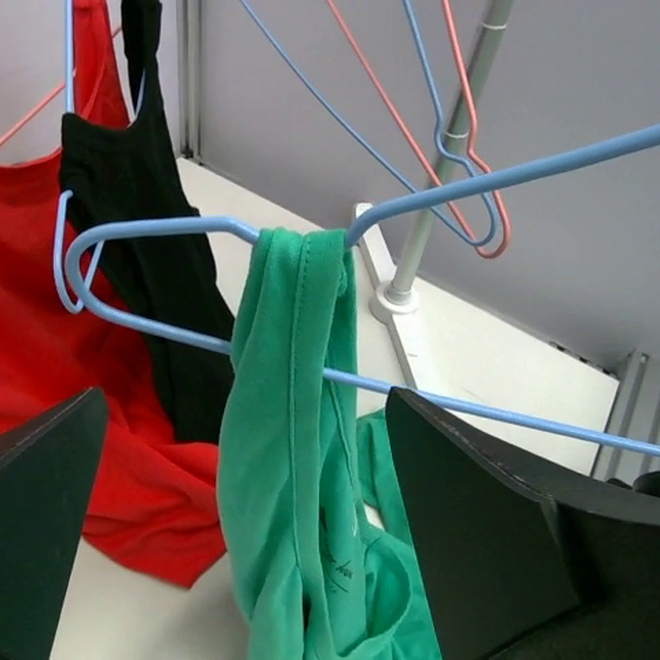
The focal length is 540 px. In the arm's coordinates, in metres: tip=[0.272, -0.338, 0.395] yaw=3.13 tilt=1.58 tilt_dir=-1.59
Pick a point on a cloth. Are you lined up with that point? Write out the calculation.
Cloth: at (120, 175)
Going straight down, the gripper lands at: (223, 653)
Gap right in the image ≈ -0.073 m
Gap up in the image ≈ 0.201 m
Image right, in the arm's axes = (cos(yaw), sin(yaw)) = (cos(3.13), sin(3.13)) = (-1.000, 0.012)
Image up, in the arm's axes = (-sin(yaw), cos(yaw)) = (-0.012, -1.000)
Move = gap right · image right + gap up · image up = -0.073 · (-1.000, 0.012) + 0.201 · (-0.012, -1.000) = (0.071, -0.202) m
Target = tip + move = (0.272, -0.338) + (0.071, -0.202) = (0.343, -0.540) m
Distance to move = √(0.071² + (-0.202)²) = 0.214 m
Lined up (within 0.02 m)? 0.214 ≥ 0.02, so no
